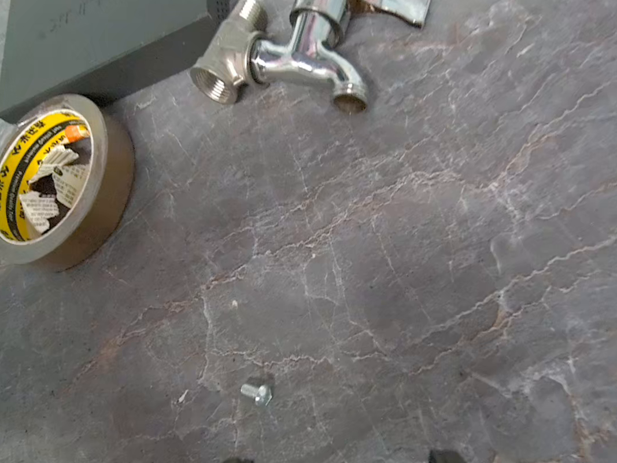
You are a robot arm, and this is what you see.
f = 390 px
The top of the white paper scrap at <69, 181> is 2.2 cm above the work surface.
